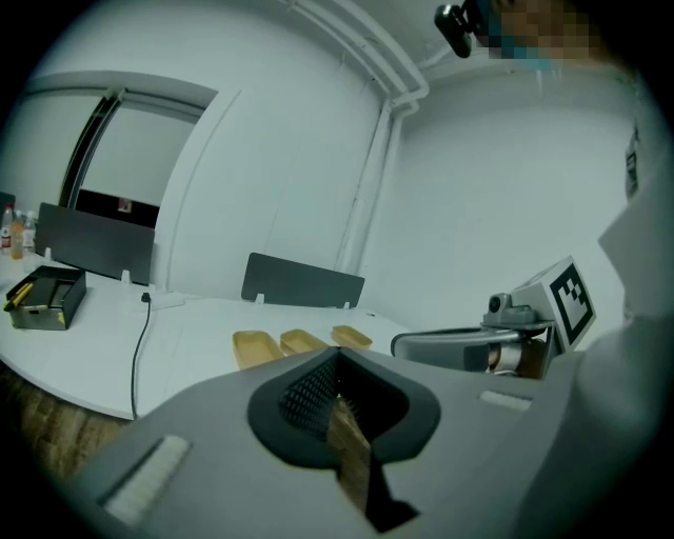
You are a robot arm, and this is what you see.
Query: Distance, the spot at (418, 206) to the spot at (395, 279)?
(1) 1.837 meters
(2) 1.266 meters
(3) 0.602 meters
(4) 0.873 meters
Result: 3
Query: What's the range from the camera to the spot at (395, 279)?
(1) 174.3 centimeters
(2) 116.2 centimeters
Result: 2
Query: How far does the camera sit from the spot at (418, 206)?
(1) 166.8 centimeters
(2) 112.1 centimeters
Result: 2
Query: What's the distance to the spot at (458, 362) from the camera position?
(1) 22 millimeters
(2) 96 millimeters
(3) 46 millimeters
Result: 2
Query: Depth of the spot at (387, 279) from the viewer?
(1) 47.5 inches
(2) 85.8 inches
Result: 1
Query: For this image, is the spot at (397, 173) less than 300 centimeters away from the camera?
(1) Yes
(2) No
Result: 1
